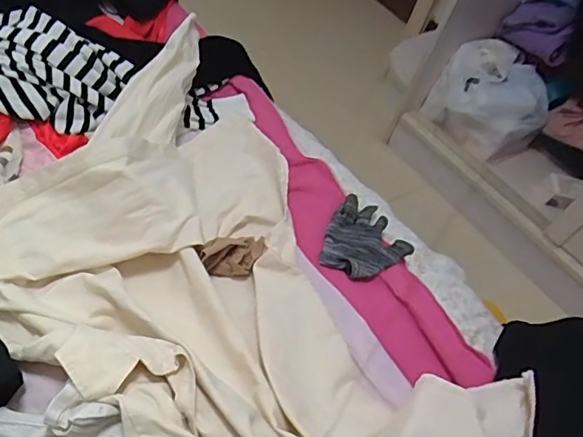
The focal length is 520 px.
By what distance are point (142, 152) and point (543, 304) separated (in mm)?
1218

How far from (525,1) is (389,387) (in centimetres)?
145.4

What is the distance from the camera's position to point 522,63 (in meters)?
1.68

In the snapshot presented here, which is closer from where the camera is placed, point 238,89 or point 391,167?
point 238,89

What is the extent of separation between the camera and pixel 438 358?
0.69 m

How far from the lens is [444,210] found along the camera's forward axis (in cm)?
163.8

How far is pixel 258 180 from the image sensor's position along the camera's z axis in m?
0.84

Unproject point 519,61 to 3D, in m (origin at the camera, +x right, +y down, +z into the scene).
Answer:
(0.649, -0.456, 1.678)

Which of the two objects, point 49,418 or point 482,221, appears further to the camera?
point 482,221

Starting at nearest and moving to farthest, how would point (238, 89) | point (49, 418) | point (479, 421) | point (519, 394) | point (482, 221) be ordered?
point (49, 418)
point (479, 421)
point (519, 394)
point (238, 89)
point (482, 221)

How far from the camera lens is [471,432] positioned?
0.53m

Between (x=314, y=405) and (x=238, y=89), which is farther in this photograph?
(x=238, y=89)

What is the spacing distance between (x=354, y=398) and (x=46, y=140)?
59.2 cm

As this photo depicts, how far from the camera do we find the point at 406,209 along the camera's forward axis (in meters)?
1.73

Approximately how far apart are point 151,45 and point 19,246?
1.709 ft

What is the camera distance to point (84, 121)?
2.683 feet

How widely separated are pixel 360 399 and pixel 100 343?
0.31 metres

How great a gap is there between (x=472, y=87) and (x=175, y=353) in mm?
1378

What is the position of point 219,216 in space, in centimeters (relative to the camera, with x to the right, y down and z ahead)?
(-11.4, -0.2, 79.4)

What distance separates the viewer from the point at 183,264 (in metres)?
0.67

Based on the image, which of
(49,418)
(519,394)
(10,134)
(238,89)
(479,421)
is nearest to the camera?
(49,418)

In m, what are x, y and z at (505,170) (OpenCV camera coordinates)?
(0.619, -0.138, 1.684)

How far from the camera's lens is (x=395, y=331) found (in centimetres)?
71.4
